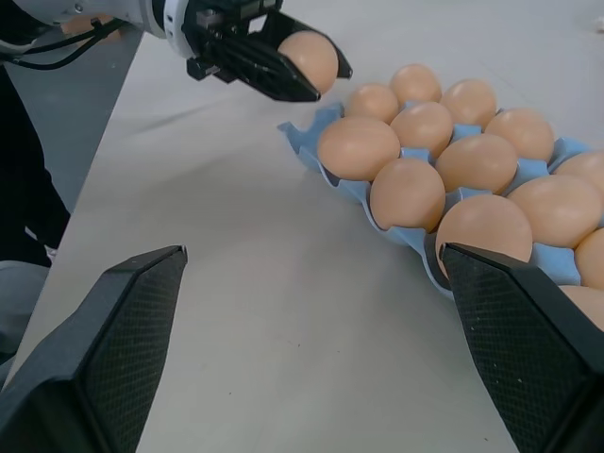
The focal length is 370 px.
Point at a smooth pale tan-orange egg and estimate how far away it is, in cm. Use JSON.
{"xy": [408, 189], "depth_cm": 20.8}
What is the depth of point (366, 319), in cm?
19.2
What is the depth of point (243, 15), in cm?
24.7
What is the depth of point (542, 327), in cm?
6.4
